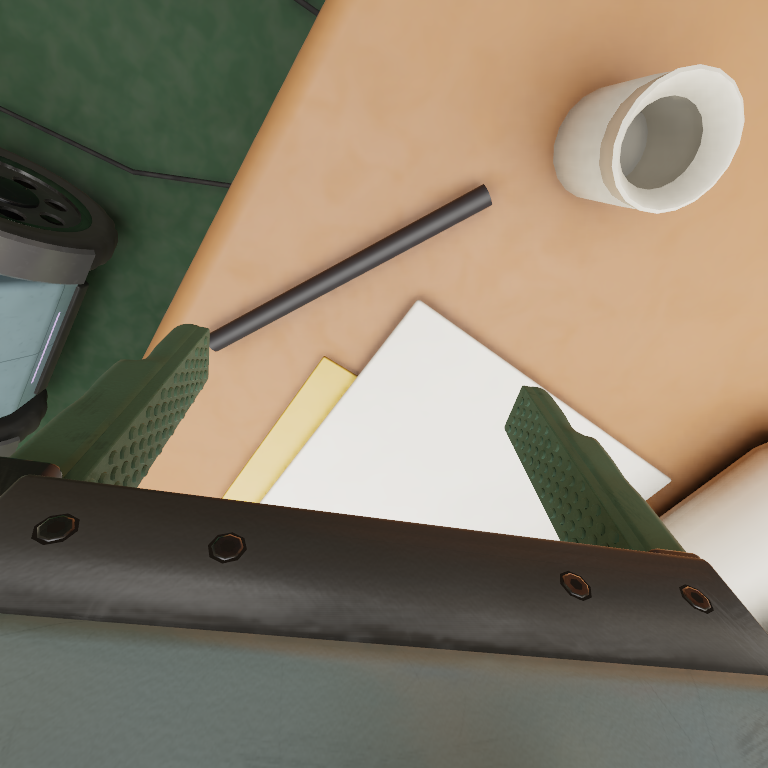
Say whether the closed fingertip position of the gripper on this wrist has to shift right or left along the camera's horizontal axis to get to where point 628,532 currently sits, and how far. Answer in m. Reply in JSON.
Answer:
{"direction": "right", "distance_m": 0.061}

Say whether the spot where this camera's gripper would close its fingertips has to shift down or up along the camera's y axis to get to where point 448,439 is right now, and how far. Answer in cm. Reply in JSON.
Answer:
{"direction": "down", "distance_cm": 4.0}

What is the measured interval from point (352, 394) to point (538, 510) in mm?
186

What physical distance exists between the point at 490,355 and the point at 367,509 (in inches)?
6.05

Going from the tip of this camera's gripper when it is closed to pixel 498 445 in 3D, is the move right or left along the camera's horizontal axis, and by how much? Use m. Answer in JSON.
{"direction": "right", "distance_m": 0.088}

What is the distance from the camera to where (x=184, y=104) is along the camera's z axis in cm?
81.4

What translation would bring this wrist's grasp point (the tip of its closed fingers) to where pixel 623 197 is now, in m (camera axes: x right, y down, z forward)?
(0.107, -0.078, 0.026)

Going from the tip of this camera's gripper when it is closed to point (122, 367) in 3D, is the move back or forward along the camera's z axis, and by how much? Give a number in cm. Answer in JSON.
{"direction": "back", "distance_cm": 4.5}

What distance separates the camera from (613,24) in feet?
0.652

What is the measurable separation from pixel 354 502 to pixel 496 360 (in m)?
0.152

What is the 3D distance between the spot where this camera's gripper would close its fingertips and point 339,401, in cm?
13.2

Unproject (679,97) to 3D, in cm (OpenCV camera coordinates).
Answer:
(12.6, -12.2, 18.0)

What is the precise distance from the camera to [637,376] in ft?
0.961

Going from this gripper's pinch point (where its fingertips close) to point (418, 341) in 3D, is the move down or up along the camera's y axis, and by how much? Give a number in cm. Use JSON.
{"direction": "up", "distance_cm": 2.6}

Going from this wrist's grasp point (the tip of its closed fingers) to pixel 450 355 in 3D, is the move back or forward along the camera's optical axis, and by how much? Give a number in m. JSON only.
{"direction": "forward", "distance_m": 0.117}

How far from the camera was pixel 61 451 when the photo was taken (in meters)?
0.079

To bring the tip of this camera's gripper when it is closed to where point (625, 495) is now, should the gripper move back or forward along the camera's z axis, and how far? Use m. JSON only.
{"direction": "back", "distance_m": 0.045}

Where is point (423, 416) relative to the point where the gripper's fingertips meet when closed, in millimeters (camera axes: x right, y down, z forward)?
(32, 23, 138)

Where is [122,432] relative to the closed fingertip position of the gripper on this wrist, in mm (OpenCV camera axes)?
(-49, 11, -64)

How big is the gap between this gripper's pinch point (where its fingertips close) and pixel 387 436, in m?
0.150
